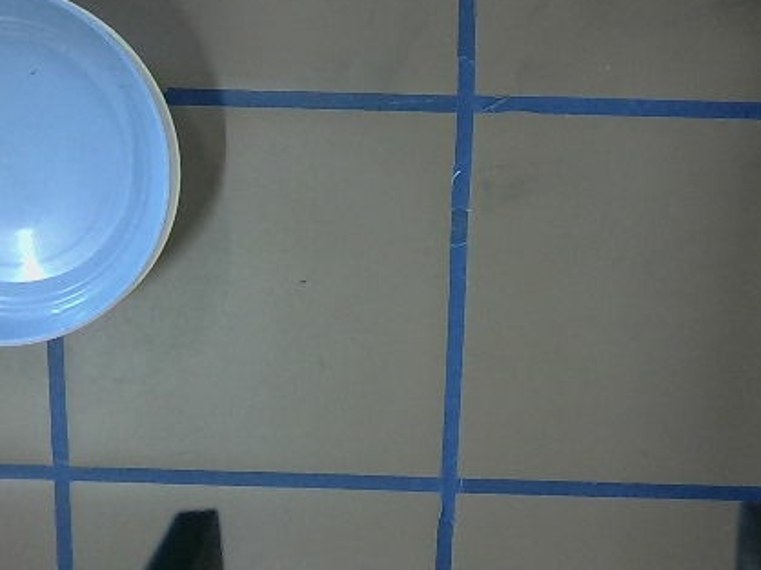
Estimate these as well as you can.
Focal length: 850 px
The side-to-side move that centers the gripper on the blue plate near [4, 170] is 25.5 cm to the left.
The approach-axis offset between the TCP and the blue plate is 34.9 cm.
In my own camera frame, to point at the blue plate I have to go up.
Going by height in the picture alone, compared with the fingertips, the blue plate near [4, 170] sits higher.
